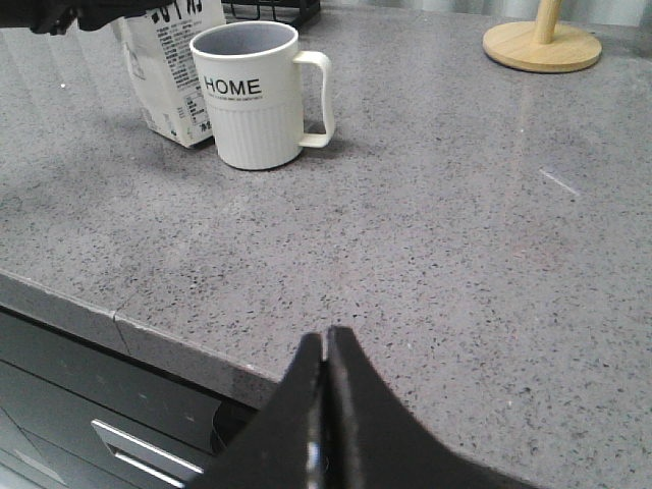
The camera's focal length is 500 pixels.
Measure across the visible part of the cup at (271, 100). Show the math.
Real span ≈ 11.5 cm
Edges: (252, 22), (287, 161)
Apparent span = √((287 - 252)² + (161 - 22)²) = 143 px
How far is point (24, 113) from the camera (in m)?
0.52
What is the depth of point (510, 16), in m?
0.69
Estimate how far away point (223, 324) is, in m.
0.29
